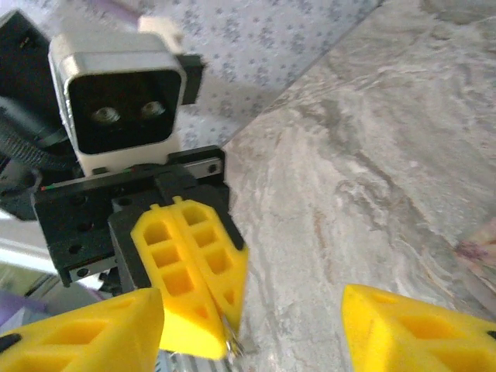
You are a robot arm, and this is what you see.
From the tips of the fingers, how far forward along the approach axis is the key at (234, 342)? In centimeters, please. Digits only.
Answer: 0.7
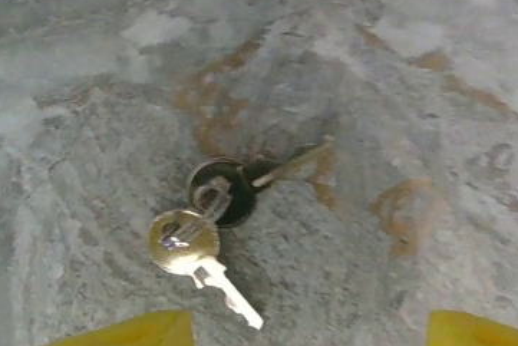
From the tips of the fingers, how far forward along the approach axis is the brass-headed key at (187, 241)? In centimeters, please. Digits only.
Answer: 2.0
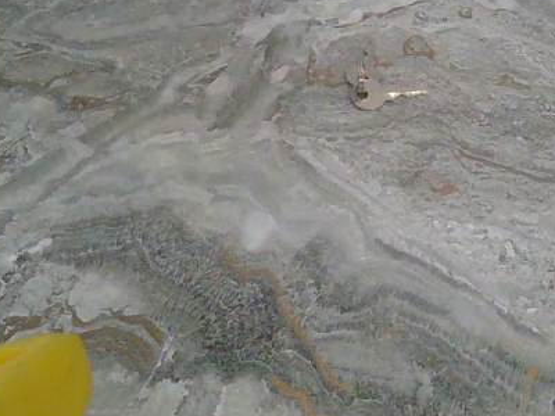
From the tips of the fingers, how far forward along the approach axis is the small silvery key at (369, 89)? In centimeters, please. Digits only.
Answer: 14.6
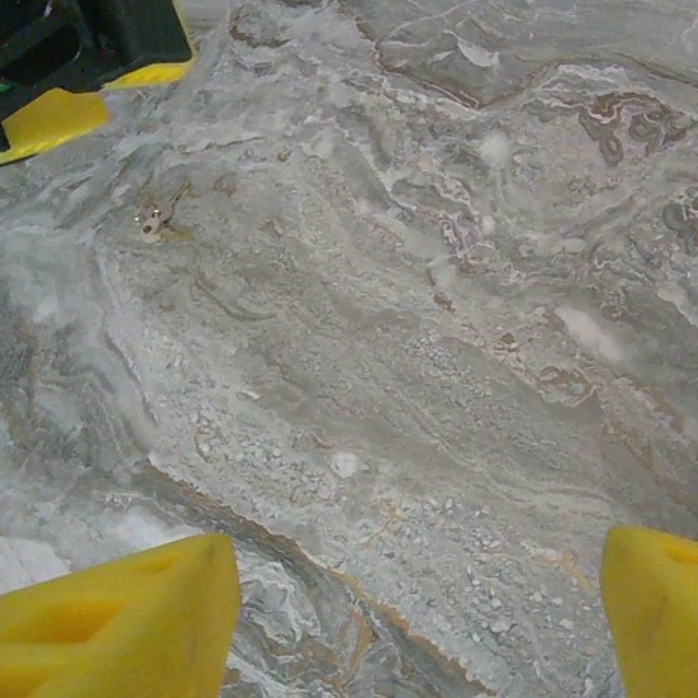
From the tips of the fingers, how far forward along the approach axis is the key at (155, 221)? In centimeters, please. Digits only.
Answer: 23.3
